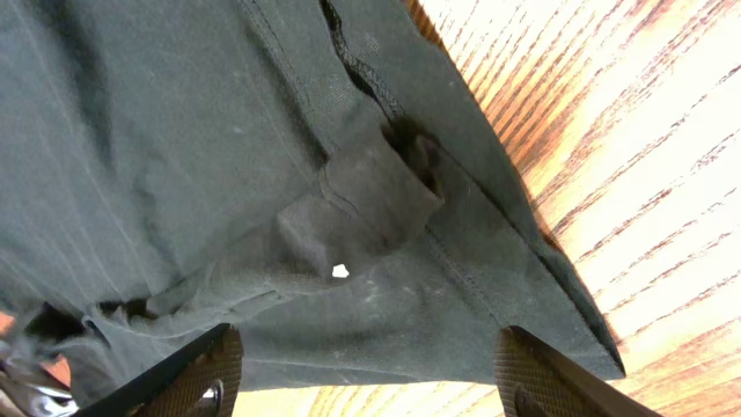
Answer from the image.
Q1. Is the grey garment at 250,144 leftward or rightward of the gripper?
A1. Left, as far as I can tell.

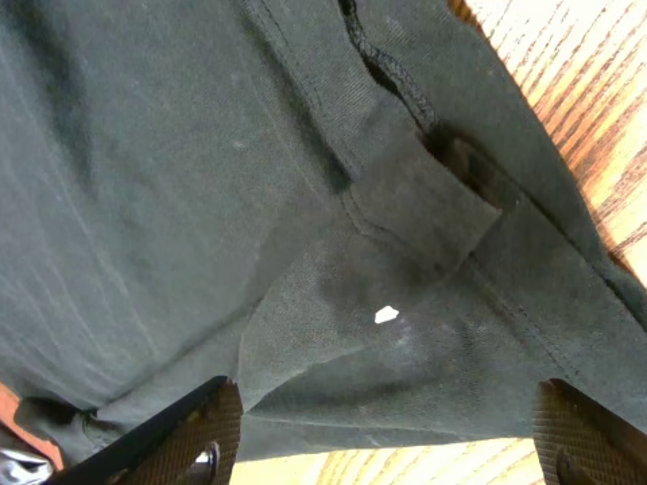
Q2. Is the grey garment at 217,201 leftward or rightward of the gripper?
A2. Left, as far as I can tell.

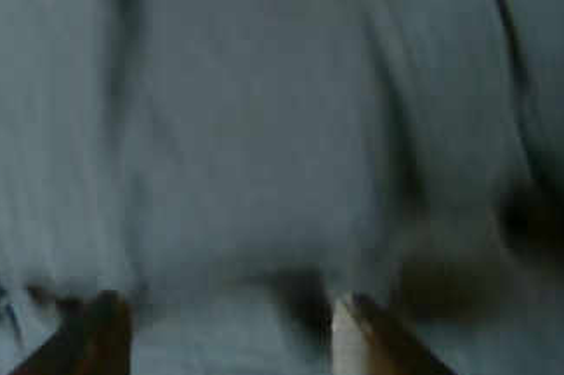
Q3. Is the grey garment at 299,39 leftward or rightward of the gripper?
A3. Right, as far as I can tell.

